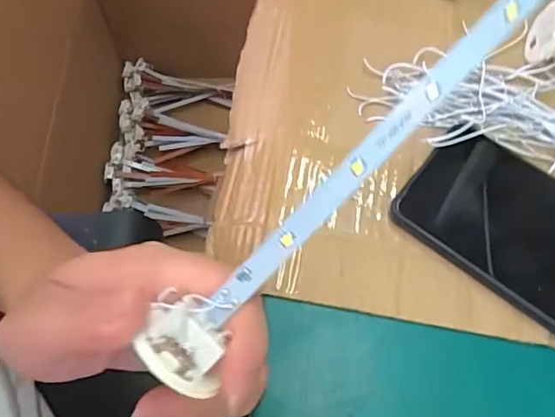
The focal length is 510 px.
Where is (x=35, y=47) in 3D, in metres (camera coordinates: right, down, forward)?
(-0.506, -0.338, 1.087)

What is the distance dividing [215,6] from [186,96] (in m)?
0.22

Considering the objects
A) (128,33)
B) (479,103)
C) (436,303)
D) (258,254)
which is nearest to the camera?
(258,254)

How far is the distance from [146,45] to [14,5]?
255 mm

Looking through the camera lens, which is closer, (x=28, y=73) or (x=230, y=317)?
(x=230, y=317)

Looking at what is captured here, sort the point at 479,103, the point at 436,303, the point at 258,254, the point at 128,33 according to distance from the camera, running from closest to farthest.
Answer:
the point at 258,254 < the point at 436,303 < the point at 479,103 < the point at 128,33

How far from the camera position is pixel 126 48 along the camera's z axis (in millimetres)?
1116

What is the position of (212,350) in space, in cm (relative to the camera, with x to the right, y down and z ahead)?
(-2.1, 4.7, 16.7)

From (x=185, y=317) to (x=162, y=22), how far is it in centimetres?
102.1

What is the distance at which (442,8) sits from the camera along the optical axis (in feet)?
1.16

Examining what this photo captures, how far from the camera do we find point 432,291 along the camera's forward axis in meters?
0.27

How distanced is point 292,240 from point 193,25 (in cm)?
101.3

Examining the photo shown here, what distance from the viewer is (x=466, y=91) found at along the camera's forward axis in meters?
0.31

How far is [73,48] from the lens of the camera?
110.1cm

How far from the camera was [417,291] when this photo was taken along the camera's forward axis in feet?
0.87

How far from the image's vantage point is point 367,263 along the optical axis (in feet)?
0.88

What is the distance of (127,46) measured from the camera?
1114 millimetres

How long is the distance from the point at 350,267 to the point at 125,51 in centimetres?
100.3

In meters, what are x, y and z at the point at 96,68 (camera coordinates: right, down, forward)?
(-0.397, -0.308, 1.137)

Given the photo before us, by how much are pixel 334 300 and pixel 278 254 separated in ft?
0.35

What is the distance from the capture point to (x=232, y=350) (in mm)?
170

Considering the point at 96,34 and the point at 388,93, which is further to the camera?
the point at 96,34

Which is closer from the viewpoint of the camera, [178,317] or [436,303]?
[178,317]
